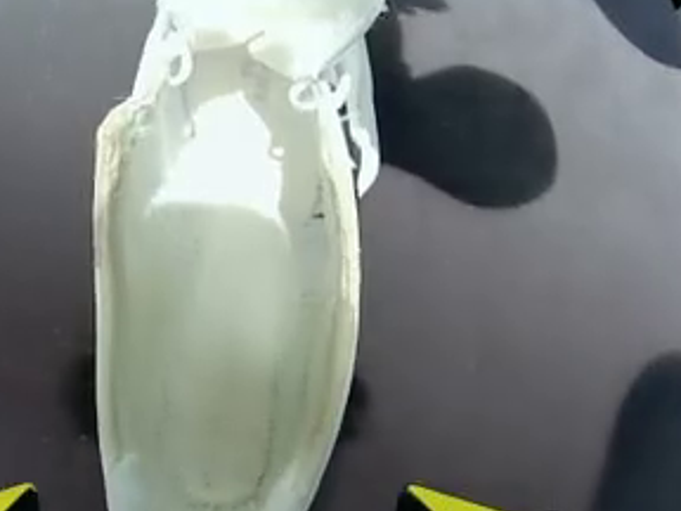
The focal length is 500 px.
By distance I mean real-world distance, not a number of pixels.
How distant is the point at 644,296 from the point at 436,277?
0.147m

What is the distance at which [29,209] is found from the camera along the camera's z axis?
21.3cm

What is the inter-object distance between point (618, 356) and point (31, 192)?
33.2cm

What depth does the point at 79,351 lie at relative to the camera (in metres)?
0.203

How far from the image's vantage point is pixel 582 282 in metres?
0.261

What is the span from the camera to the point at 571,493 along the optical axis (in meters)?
0.235

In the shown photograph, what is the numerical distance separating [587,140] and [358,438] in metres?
0.226

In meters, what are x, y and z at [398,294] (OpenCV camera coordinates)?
(0.028, 0.018, 0.238)

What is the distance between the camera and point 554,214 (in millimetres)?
267

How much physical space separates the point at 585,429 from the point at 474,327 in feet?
0.303

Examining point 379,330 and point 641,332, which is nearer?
point 379,330

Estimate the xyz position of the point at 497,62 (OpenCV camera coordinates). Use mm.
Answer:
(102, -118, 284)

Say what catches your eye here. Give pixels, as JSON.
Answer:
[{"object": "white shoe", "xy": [232, 294]}]

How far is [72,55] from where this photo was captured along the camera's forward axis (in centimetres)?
23.7

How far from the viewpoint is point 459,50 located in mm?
280

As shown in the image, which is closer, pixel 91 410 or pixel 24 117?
pixel 91 410

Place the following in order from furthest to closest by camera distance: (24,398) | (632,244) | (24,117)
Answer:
(632,244)
(24,117)
(24,398)

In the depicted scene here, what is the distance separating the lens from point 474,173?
0.261 m
